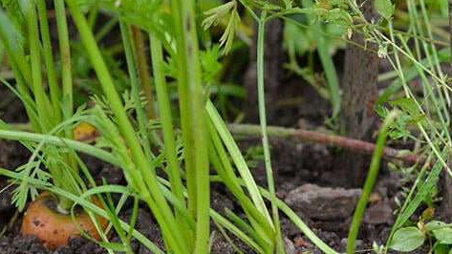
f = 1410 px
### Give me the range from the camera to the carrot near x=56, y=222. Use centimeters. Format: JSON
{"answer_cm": 57.4}

